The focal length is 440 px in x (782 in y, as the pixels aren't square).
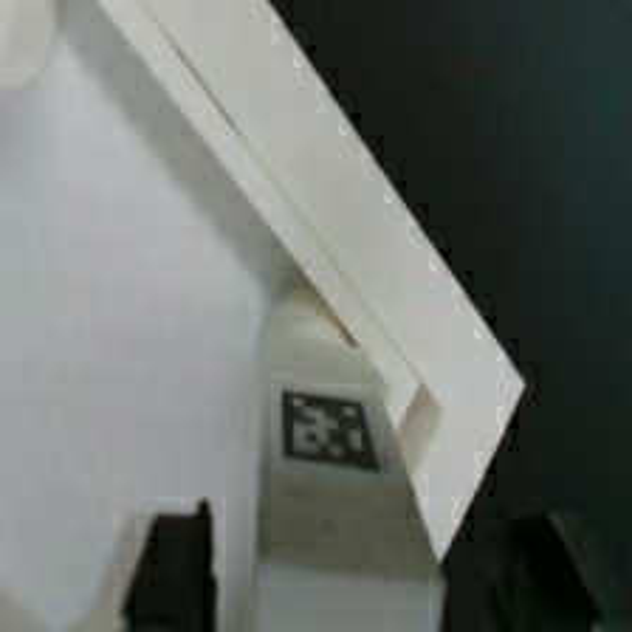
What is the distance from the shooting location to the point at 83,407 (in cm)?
15.7

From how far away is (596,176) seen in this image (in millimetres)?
167

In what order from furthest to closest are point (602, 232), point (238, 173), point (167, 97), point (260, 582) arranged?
point (602, 232) → point (167, 97) → point (238, 173) → point (260, 582)

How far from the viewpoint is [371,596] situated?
0.232ft

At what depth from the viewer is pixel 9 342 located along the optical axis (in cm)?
15.1

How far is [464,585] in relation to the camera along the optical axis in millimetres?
187

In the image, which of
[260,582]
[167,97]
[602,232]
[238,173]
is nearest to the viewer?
[260,582]

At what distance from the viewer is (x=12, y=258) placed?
14.7cm

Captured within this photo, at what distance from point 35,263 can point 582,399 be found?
0.672 ft

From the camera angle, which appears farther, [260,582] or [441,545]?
[441,545]

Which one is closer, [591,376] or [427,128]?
[427,128]

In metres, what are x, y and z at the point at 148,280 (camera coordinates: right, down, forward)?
(-0.059, -0.006, 0.153)

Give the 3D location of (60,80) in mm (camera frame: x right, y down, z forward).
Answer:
(-82, -41, 141)

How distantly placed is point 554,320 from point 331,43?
4.12 inches

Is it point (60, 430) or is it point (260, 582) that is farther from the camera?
point (60, 430)

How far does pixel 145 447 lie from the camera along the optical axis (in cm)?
16.1

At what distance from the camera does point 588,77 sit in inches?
6.34

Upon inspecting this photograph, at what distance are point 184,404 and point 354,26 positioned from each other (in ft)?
0.311

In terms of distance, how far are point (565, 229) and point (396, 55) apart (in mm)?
76

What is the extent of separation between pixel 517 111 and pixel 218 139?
4.18 inches

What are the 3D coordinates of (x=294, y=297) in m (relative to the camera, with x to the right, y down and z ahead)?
(-0.009, -0.003, 0.152)

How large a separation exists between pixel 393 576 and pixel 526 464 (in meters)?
0.133

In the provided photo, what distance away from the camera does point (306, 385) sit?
11.1 cm
